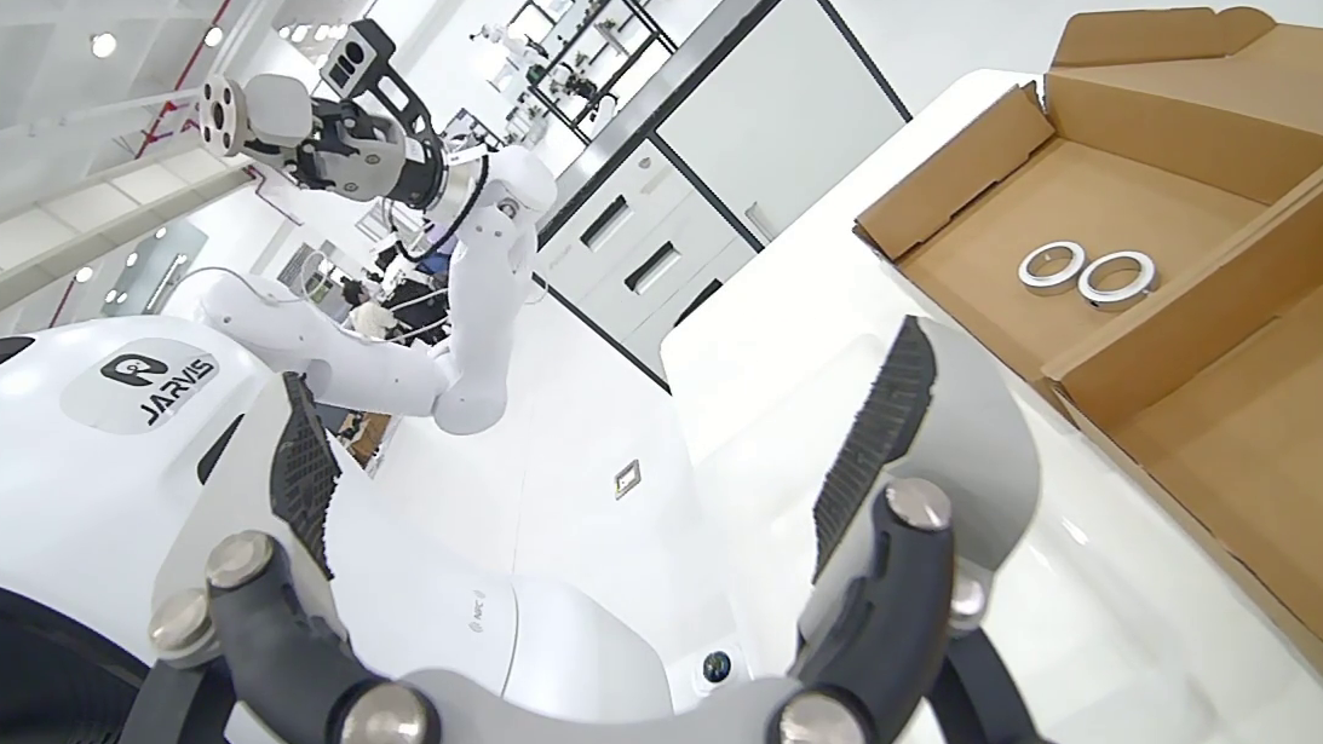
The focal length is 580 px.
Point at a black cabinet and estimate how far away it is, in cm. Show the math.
Location: (738, 73)
Edge pixels: (573, 312), (847, 26)
Size in the image = sqrt((847 - 573)^2 + (312 - 26)^2) = 396 px
Real size: about 71.9 cm
Distance = focal length * real size / size in the image = 580 * 71.9 / 396 = 105.3 cm
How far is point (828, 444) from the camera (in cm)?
54.9
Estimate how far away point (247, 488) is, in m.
0.094
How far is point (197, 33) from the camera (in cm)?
522.3
